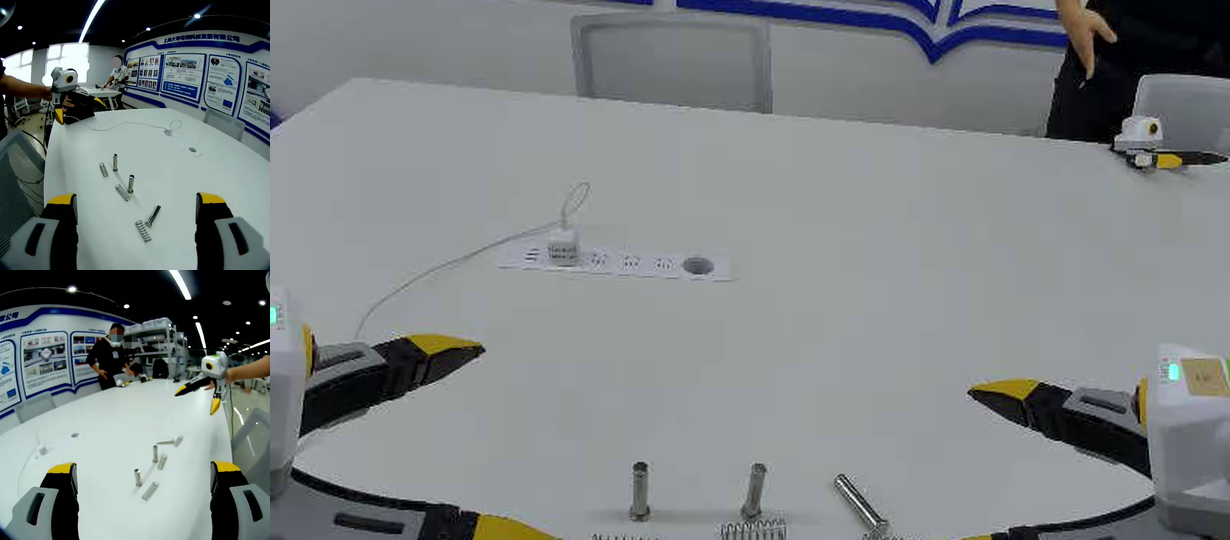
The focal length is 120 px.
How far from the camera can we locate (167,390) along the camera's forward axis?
3.673 ft

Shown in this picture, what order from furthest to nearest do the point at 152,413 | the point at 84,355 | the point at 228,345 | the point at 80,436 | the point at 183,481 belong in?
the point at 228,345 > the point at 84,355 > the point at 152,413 > the point at 80,436 > the point at 183,481

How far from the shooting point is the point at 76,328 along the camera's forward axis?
1838 mm

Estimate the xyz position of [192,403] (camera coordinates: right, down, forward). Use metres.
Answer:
(0.381, -0.011, 0.724)

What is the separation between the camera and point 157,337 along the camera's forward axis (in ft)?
10.693

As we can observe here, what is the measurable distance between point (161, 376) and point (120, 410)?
1.790 m

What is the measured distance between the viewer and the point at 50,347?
1.518 meters

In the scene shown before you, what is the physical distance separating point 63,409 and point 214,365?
990 millimetres

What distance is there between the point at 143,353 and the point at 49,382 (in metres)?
1.924

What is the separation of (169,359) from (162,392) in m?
1.384

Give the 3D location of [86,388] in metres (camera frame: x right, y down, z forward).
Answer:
(-1.035, -0.343, 2.369)

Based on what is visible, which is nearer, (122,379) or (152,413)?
(152,413)

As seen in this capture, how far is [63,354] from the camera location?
1.786 m

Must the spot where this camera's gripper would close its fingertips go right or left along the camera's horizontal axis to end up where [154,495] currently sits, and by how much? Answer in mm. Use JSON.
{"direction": "right", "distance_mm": 31}

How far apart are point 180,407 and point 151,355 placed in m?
2.225

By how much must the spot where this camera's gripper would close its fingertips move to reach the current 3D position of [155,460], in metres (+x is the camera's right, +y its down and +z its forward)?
(0.047, 0.095, 0.194)

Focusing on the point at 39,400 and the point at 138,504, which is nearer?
the point at 138,504

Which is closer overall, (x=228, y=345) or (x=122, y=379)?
(x=122, y=379)

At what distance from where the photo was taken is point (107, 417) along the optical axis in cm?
63.5

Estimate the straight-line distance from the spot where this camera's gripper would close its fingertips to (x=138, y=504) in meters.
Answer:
0.171

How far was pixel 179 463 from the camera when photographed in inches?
11.43

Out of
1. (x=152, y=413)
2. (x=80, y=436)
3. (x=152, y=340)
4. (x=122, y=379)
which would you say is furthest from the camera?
(x=152, y=340)

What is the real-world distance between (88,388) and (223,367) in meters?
2.494

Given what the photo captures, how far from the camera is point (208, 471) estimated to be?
9.42 inches

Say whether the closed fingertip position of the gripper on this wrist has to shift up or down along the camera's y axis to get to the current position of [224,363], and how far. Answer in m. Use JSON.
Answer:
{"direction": "up", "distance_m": 0.188}

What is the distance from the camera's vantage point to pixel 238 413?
5.981 ft

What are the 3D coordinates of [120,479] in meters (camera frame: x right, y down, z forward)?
(-0.040, 0.192, 0.263)
